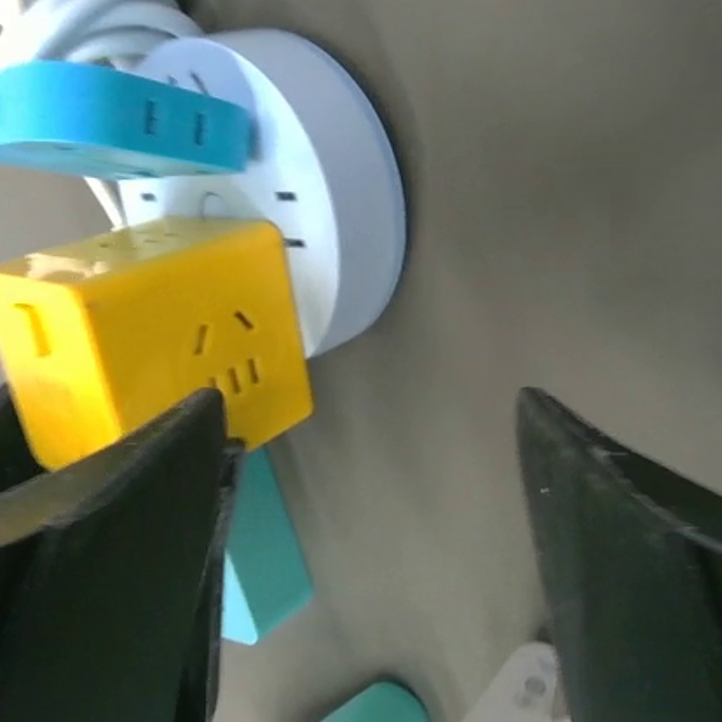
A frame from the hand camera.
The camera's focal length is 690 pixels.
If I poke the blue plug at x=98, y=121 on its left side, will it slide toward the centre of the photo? yes
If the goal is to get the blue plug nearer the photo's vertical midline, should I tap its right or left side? left
